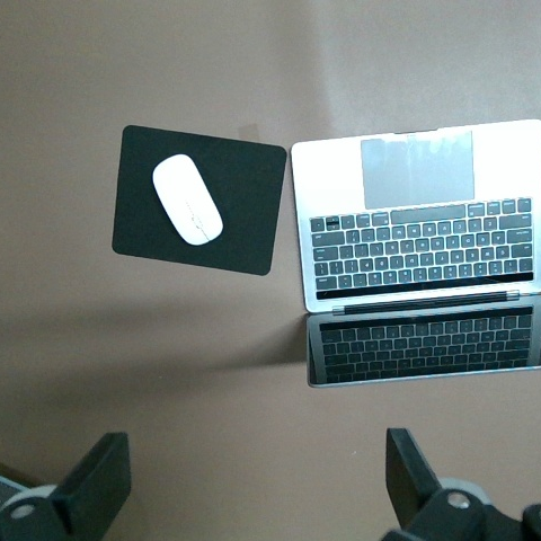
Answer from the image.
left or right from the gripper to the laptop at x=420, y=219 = right
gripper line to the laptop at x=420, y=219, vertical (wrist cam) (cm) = 9.8 up
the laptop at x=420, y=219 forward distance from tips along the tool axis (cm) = 38.3
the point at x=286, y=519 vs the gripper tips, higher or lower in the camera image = lower
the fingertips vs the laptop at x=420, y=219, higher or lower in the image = lower
